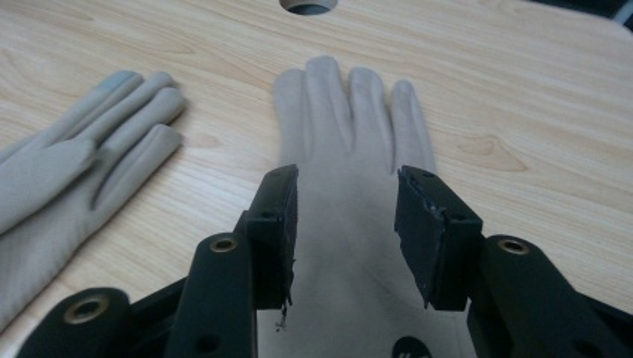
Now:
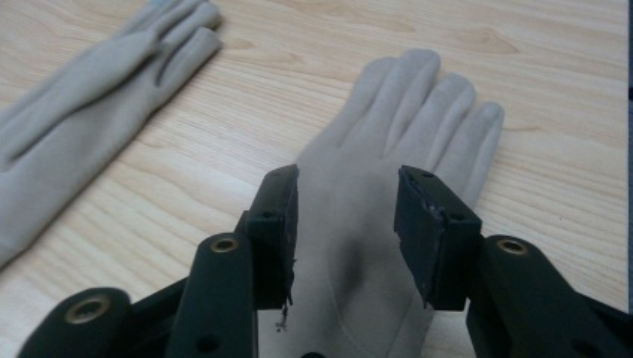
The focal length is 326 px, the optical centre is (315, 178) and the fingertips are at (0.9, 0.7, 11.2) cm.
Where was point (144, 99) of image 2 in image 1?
[71, 228]
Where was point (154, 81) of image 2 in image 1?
[88, 203]
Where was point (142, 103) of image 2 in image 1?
[69, 234]
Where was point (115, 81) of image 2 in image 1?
[34, 207]
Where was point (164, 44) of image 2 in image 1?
[106, 150]
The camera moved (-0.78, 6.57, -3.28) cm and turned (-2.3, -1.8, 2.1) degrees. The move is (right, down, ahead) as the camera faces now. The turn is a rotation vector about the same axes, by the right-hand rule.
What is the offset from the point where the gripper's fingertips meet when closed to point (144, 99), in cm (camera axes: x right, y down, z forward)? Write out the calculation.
Match in image 1: (71, 228)
Lens distortion: small
Corrected for the turn = (71, 228) rotated by (2.3, 1.8, -2.1) degrees = (90, 222)
Parallax in y = 222 - 99 = 123 px
Pixels from centre = 222 - 178 = 44 px
Depth = (focal length × move down - pixels from centre × move ahead) / parallax = (326 × 6.57 - 44 × (-3.28)) / 123 = (2141.82 - (-144.32)) / 123 = 2286.14 / 123 = 18.6 cm
Right of the camera ≈ -9.9 cm
Down from the camera ≈ -4.6 cm
From the fingertips = (right, down, depth) - fingertips = (-9.9, -4.6, 18.6) - (0.9, 0.7, 11.2) = (-10.8, -5.3, 7.4) cm
Would the fingertips close on that exact spot? no
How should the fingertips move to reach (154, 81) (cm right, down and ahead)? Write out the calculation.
Match in image 1: (88, 203)
Lens distortion: small
Corrected for the turn = (88, 203) rotated by (2.3, 1.8, -2.1) degrees = (104, 197)
Parallax in y = 197 - 81 = 116 px
Pixels from centre = 197 - 178 = 19 px
Depth = (focal length × move down - pixels from centre × move ahead) / parallax = (326 × 6.57 - 19 × (-3.28)) / 116 = (2141.82 - (-62.32)) / 116 = 2204.14 / 116 = 19.0 cm
Right of the camera = (x - centre x) × depth / focal length = (154 - 315) × 19.0 / 326 = -9.4 cm
Down from the camera = (y - centre y) × depth / focal length = (81 - 178) × 19.0 / 326 = -5.7 cm
From the fingertips = (right, down, depth) - fingertips = (-9.4, -5.7, 19.0) - (0.9, 0.7, 11.2) = (-10.3, -6.4, 7.8) cm
Would the fingertips close on that exact spot? no
